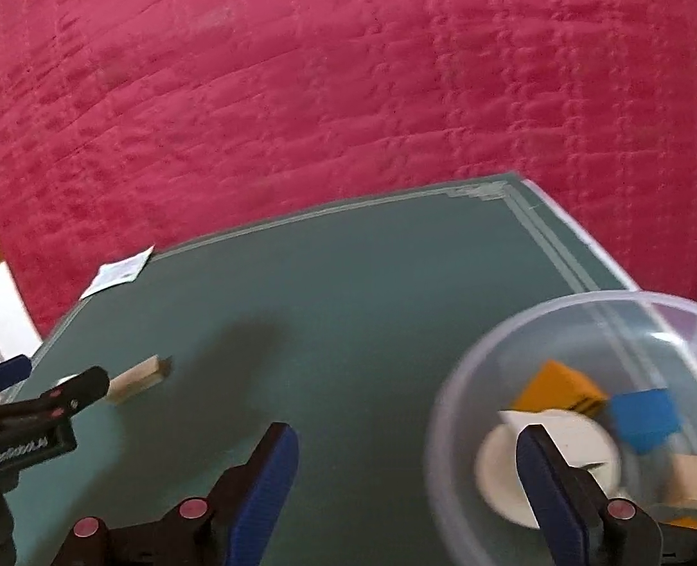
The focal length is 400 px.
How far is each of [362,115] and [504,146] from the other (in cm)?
23.4

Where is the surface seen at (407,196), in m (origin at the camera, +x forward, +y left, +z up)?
(0.574, -0.085, 0.129)

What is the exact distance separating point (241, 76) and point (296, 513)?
24.32 inches

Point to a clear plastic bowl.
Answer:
[468, 378]

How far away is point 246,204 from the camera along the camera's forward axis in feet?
2.197

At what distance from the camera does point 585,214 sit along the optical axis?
0.613m

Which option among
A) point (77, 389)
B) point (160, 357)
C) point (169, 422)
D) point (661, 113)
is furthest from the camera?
point (661, 113)

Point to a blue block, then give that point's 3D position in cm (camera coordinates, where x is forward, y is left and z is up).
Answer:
(645,420), at (14.9, -14.7, -6.6)

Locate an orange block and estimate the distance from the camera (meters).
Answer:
[558, 388], 0.181 meters

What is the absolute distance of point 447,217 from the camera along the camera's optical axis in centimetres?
47.4

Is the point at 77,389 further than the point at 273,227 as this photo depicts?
No

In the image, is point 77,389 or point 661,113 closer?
point 77,389

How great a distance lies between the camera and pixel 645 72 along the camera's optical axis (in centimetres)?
47.9

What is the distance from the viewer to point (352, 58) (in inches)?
21.64

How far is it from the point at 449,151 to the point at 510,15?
259mm

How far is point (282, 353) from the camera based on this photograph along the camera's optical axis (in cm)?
31.8

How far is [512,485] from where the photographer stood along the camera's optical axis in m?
0.147

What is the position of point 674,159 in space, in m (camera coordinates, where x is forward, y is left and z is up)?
(0.537, -0.598, 0.259)

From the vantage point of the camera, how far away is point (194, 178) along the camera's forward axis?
655 millimetres

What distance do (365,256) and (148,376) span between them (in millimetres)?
254
